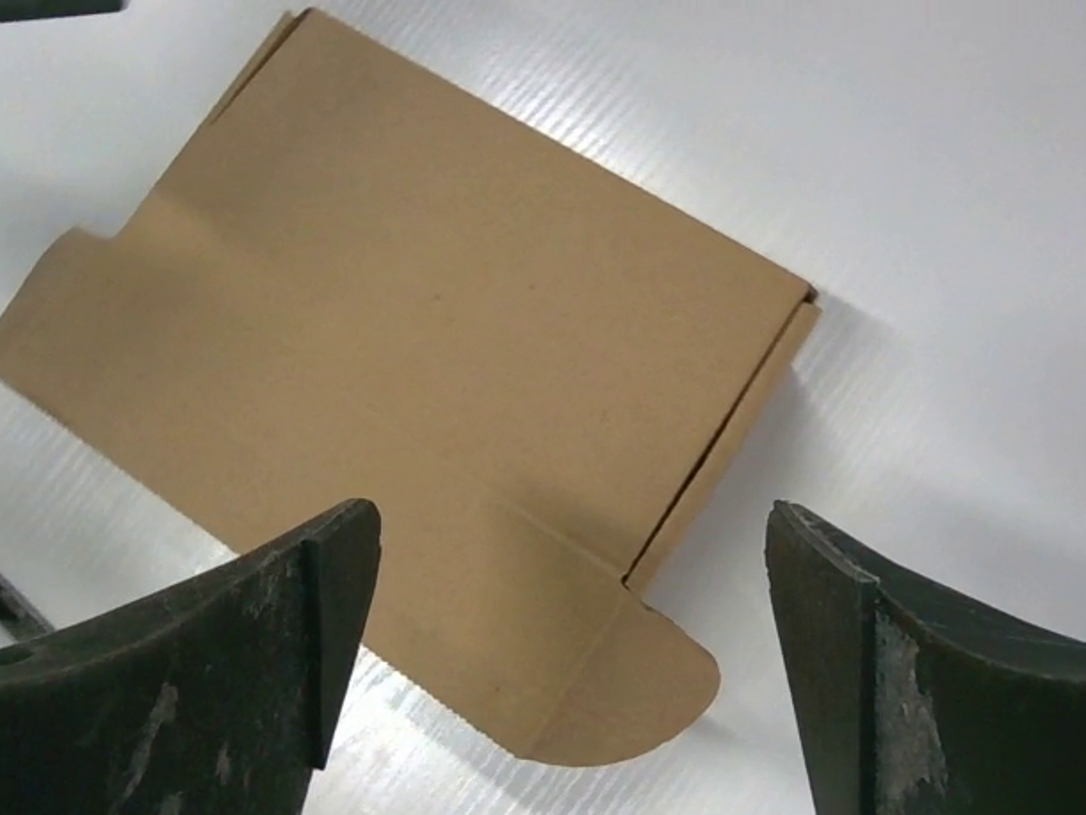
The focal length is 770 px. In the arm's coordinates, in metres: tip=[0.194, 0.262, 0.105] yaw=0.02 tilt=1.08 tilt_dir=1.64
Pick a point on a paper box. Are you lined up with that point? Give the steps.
Paper box: pixel (419, 321)
Where the gripper would land if lowered vertically: (594, 536)
Offset right in the picture ~ -0.048 m
Offset up in the picture ~ 0.057 m
Picture right, in the arm's axes = (cos(yaw), sin(yaw)) = (cos(0.02), sin(0.02)) = (1.000, 0.020)
Picture up, in the arm's axes = (-sin(yaw), cos(yaw)) = (-0.020, 1.000)
Move = offset right * picture right + offset up * picture up = -0.048 * (1.000, 0.020) + 0.057 * (-0.020, 1.000) = (-0.049, 0.056) m
Goal = tip + move = (0.194, 0.262) + (-0.049, 0.056) = (0.145, 0.318) m
Distance to move = sqrt((-0.049)**2 + 0.056**2) = 0.074 m
Lined up (within 0.02 m)? 0.074 >= 0.02, so no
